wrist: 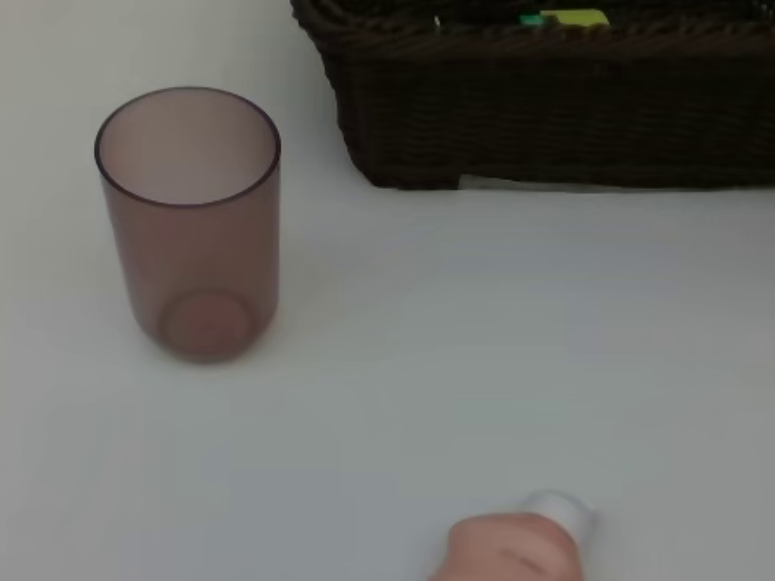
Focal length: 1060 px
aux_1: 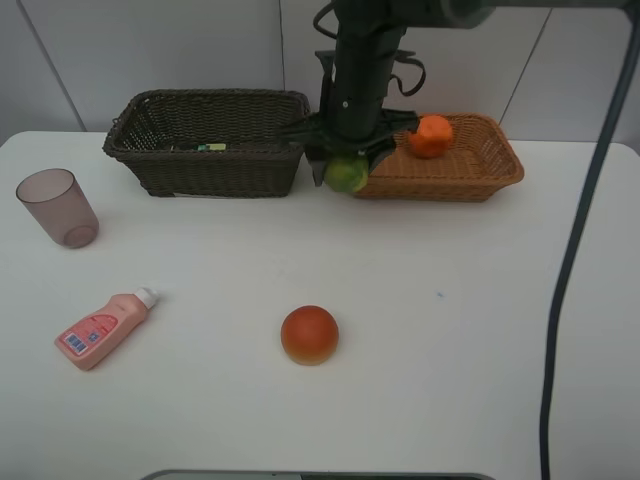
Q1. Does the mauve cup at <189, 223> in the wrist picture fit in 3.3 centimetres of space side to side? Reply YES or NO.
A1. NO

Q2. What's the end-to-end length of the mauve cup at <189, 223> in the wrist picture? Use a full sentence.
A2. Tip to tip, the mauve cup at <189, 223> in the wrist picture measures about 11.1 centimetres.

